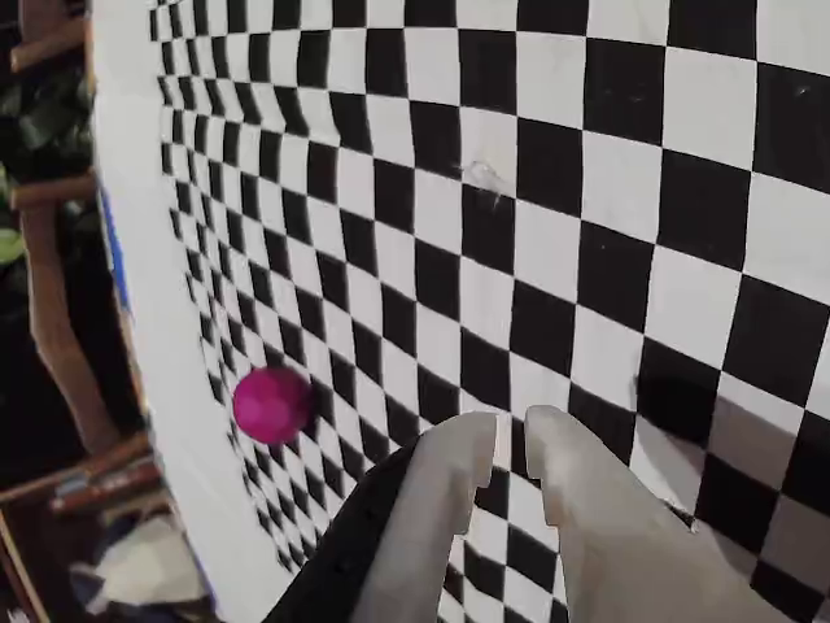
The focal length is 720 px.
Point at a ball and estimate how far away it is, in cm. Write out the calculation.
Location: (270, 401)
Edges: (272, 367), (272, 445)
Apparent span = 445 - 367 = 78 px
Actual span ≈ 3.3 cm
Depth = focal length · actual span / apparent span = 720 · 3.3 / 78 = 30.5 cm
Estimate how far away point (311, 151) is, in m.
0.233
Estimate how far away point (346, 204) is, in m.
0.225
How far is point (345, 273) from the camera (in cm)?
23.9
